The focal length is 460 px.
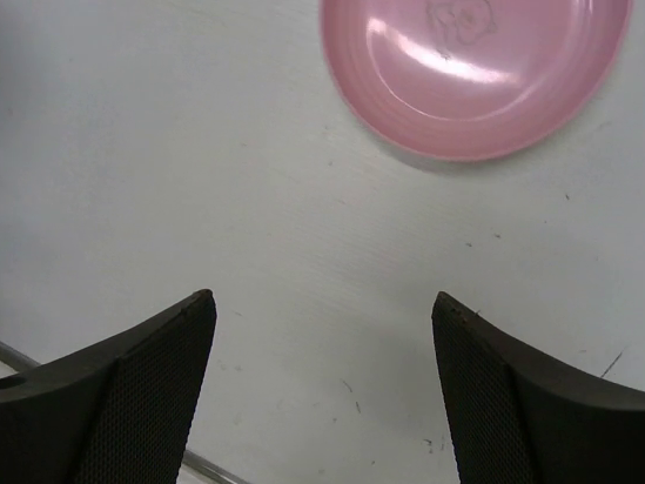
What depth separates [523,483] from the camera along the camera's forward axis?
0.236ft

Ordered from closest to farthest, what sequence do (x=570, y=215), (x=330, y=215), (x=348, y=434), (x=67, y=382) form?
(x=67, y=382) → (x=570, y=215) → (x=330, y=215) → (x=348, y=434)

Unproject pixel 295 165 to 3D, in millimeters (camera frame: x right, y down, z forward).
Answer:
(-22, -64, 384)

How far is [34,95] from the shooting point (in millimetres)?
441

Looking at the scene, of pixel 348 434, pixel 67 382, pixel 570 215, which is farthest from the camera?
pixel 348 434

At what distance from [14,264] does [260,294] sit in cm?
27.0

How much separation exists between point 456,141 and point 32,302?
446mm

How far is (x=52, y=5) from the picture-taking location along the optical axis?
0.42 metres

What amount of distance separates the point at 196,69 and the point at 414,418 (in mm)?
351

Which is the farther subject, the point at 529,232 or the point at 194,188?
the point at 194,188

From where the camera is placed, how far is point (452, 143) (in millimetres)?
336

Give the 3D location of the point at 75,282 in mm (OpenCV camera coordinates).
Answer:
(-245, 40, 464)

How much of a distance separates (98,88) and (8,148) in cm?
12.0

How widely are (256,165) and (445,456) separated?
299mm

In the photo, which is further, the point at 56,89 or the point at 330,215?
the point at 56,89

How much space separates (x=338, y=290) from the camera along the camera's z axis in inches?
15.42

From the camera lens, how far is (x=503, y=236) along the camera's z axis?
349 millimetres

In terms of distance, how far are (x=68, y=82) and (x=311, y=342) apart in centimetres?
32.4

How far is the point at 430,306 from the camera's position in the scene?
14.68 inches

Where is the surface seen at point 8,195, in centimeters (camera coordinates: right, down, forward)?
(-31.2, -4.6, 46.8)

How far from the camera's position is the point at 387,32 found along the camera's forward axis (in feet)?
1.14

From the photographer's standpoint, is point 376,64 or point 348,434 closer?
point 376,64

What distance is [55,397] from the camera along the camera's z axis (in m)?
0.07
